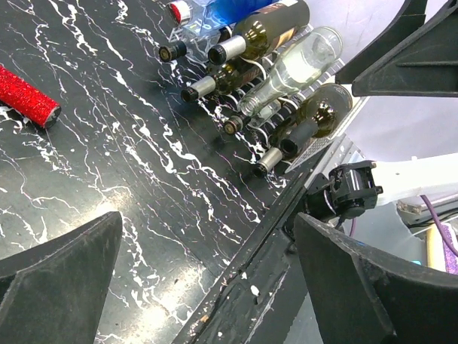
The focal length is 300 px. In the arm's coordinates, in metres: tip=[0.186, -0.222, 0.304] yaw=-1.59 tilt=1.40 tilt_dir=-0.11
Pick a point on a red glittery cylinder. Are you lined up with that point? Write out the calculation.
Red glittery cylinder: pixel (13, 87)
Spot straight below the gripper: (102, 294)
Gap right in the image: about -0.166 m
Gap up in the image: about 0.243 m
Image right, in the arm's axes = (cos(yaw), sin(yaw)) = (cos(-1.59), sin(-1.59)) = (-0.019, -1.000)
Image up, in the arm's axes = (-sin(yaw), cos(yaw)) = (1.000, -0.019)
Move = gap right * image right + gap up * image up = -0.166 * (-0.019, -1.000) + 0.243 * (1.000, -0.019) = (0.246, 0.161) m
Goal = tip + move = (0.186, -0.222) + (0.246, 0.161) = (0.432, -0.061) m
Distance to move = sqrt(0.246^2 + 0.161^2) = 0.294 m
Lined up (within 0.02 m)? 0.294 >= 0.02, so no
